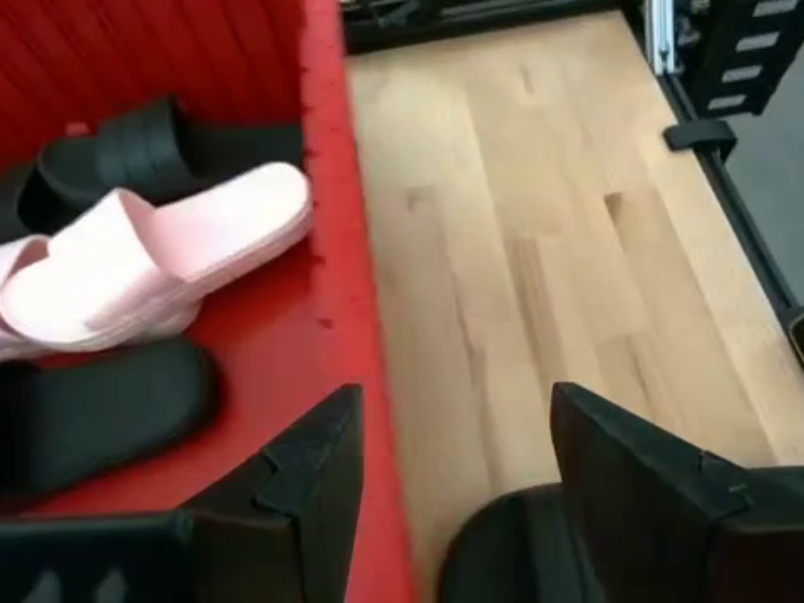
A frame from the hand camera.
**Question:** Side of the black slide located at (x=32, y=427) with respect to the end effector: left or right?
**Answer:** left

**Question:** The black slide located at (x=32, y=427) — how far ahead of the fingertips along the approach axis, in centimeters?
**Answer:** 24

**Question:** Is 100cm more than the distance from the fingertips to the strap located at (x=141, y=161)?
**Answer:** yes

